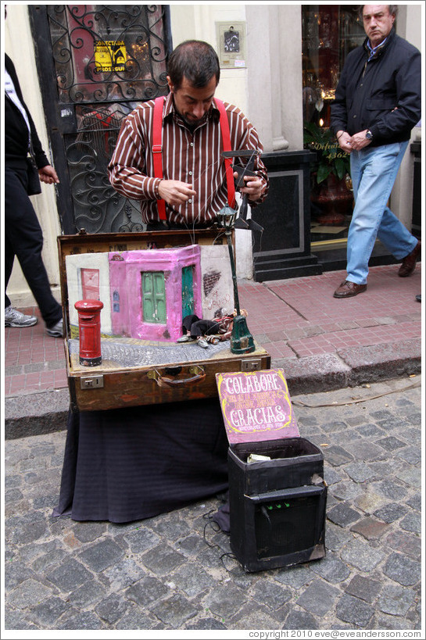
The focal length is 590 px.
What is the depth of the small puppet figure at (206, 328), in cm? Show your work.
Opposite edges: (177, 340), (231, 334)
True span ≈ 25.4 cm
Span in the image = √((231 - 177)² + (340 - 334)²) = 54 px
Distance from the camera = focal length × true span / span in the image = 590 × 25.4 / 54 = 277.5 cm
